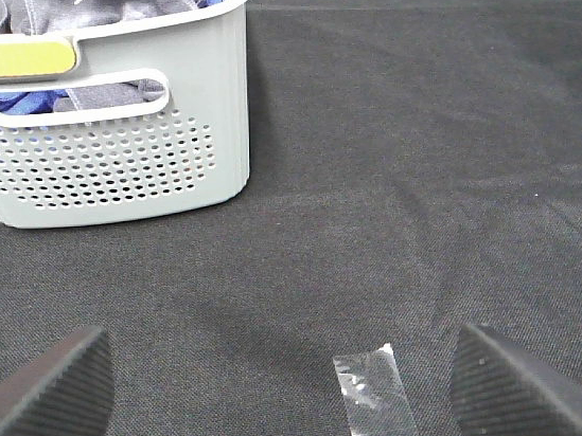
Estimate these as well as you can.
With the towel near column 94, row 11 as reference, camera depth of the yellow-green label: closer.
Horizontal side of the yellow-green label where the fingertips appear: right
Direction to move the gripper sideways, away from the towel near column 94, row 11: right.
